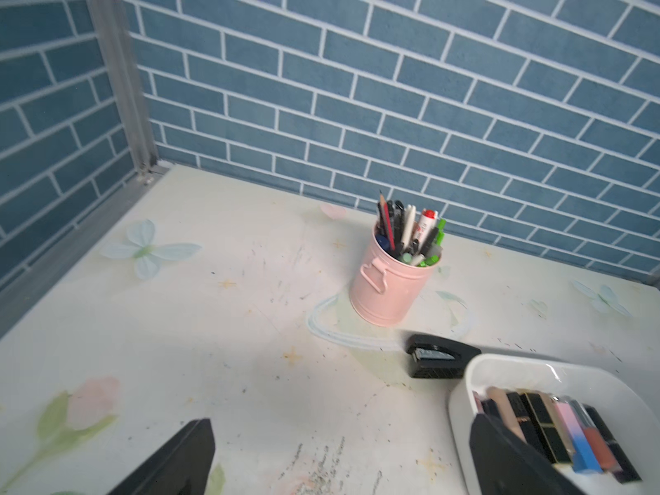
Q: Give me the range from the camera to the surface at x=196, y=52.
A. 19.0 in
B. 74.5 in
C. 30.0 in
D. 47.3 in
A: A
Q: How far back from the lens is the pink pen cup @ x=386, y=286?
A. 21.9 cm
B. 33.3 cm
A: B
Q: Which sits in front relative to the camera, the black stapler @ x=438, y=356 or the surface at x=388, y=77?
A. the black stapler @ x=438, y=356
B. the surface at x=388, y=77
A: A
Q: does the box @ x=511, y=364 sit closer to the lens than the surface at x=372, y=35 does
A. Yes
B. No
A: A
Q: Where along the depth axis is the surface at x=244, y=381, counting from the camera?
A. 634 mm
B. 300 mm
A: B
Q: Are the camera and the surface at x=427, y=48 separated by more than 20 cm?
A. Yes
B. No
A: A
